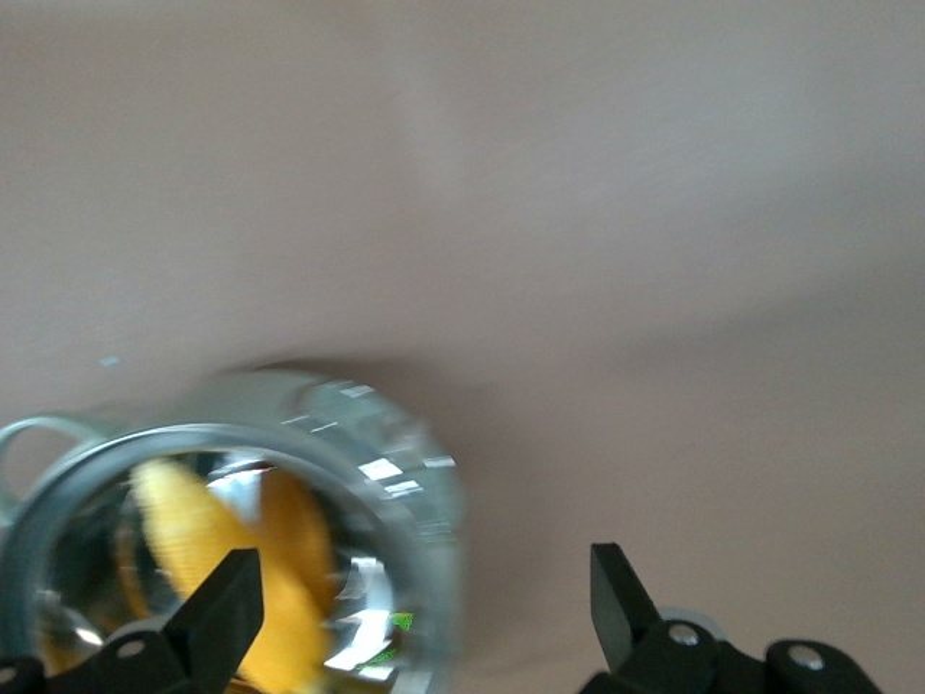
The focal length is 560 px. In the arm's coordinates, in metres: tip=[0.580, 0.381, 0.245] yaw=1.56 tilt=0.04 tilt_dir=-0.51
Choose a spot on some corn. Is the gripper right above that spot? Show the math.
Corn: pixel (191, 528)
Spot straight below the gripper: (454, 381)
Error right in the image ≈ -0.130 m
Error up in the image ≈ -0.048 m
Image right, in the arm's axes = (cos(yaw), sin(yaw)) = (cos(1.56), sin(1.56)) = (0.011, 1.000)
Image up, in the arm's axes = (-sin(yaw), cos(yaw)) = (-1.000, 0.011)
Move = error right × image right + error up × image up = -0.130 × (0.011, 1.000) + (-0.048) × (-1.000, 0.011) = (0.047, -0.131) m
Target = tip + move = (0.580, 0.381) + (0.047, -0.131) = (0.627, 0.250) m
Distance to move = √(0.047² + (-0.131)²) = 0.139 m
Lined up (within 0.02 m)? 0.139 ≥ 0.02, so no
